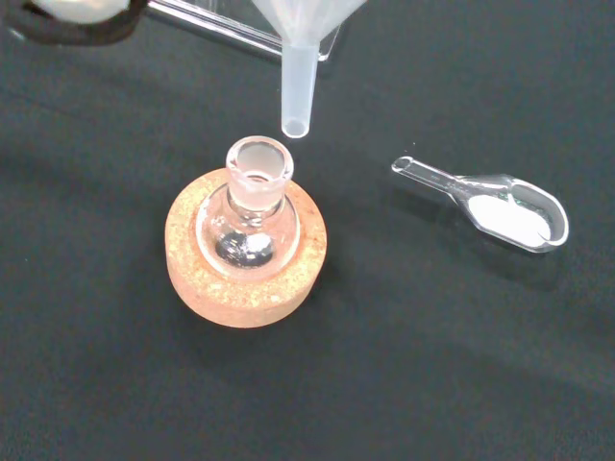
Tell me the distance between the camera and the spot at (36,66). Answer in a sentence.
From the lens, the spot at (36,66) is about 13.6 inches away.
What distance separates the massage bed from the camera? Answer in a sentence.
I can't answer that: there isn't a massage bed in the photo.
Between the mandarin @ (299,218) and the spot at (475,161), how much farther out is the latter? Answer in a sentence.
I don't see any mandarin in this image.
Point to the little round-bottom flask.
(252,206)
